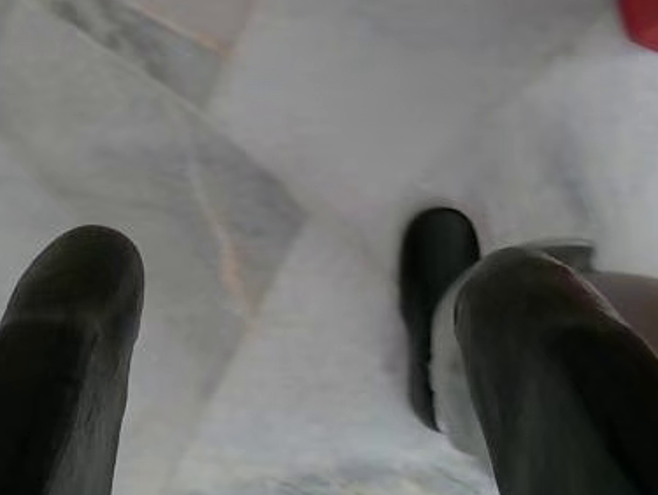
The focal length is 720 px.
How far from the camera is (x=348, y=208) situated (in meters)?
0.634

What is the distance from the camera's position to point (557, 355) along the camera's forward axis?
0.261 ft

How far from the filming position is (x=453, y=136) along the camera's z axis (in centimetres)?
63.2

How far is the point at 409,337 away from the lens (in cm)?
64.8

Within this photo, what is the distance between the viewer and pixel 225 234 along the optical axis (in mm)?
632

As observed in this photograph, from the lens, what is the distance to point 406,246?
636mm

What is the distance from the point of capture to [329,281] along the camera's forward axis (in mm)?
639

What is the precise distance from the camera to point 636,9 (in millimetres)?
608

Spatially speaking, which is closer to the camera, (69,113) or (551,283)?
(551,283)

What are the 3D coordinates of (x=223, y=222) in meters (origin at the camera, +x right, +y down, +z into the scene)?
(-0.095, -0.022, 0.631)

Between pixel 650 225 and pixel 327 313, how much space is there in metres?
0.290

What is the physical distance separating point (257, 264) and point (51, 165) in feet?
0.680

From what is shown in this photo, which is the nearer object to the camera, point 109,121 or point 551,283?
point 551,283

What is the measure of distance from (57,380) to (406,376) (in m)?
0.602

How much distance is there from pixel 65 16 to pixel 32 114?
9.3cm

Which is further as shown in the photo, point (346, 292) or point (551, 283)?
point (346, 292)

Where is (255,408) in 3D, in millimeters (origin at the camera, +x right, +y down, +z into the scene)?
(-68, 147, 647)

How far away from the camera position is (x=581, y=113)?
63.6cm

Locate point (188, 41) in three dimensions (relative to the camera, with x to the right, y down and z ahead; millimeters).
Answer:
(-124, -181, 615)

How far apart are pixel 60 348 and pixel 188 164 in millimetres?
573

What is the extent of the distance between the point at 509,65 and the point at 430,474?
0.368 meters
